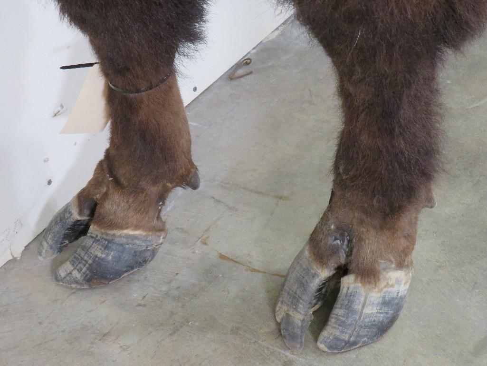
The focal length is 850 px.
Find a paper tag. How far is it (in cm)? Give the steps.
Position in the image: (89, 106)
Opposite edges: (81, 133), (98, 65)
Size in pixels = √((98 - 81)² + (133 - 65)²) = 70 px
Actual size ≈ 7.5 cm
Depth = focal length × actual size / size in pixels = 850 × 7.5 / 70 = 91.1 cm
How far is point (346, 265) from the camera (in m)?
0.838
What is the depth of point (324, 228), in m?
0.830
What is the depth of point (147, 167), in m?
0.901
